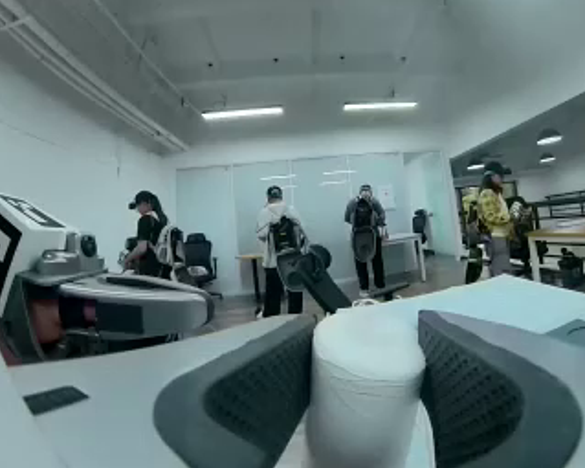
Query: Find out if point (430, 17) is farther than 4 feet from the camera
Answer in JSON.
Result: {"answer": true}
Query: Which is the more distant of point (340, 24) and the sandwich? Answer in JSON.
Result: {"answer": null}
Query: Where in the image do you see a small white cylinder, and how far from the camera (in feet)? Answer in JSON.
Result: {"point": [358, 421], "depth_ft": 0.3}
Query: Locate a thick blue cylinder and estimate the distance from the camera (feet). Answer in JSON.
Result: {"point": null, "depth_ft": null}
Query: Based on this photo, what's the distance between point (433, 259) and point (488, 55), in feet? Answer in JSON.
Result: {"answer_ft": 13.2}
